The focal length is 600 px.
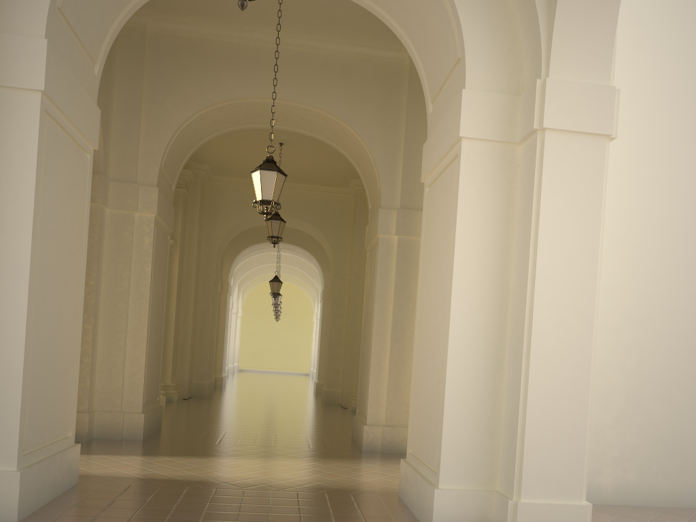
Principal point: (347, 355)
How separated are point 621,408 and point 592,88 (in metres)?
3.70

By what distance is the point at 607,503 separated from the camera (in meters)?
7.02

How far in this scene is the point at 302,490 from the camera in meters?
6.72

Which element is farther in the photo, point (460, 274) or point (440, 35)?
point (440, 35)

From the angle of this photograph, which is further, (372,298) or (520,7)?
(372,298)

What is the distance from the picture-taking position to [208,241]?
17.8 m

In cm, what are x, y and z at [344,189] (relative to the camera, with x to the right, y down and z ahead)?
(-11, -504, 1808)

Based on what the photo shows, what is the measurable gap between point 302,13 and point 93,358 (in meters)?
6.06

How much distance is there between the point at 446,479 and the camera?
536cm

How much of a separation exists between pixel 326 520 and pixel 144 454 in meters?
3.73

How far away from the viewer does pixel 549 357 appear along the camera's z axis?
5.04m

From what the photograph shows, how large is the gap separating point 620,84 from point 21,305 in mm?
6837

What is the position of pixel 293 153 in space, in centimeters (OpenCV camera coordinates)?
(-138, -516, 1516)

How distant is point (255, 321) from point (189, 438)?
34.9m

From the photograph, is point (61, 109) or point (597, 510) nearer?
point (61, 109)

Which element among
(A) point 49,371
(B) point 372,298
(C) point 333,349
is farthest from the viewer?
(C) point 333,349

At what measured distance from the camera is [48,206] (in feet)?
17.2

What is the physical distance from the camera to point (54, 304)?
5514 mm

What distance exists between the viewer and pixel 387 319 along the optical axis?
984 cm

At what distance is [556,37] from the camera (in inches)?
197

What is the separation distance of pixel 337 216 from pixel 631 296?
486 inches

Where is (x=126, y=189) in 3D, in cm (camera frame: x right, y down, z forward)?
(-344, -258, 923)

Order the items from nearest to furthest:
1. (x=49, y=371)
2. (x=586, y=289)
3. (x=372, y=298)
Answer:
1. (x=586, y=289)
2. (x=49, y=371)
3. (x=372, y=298)
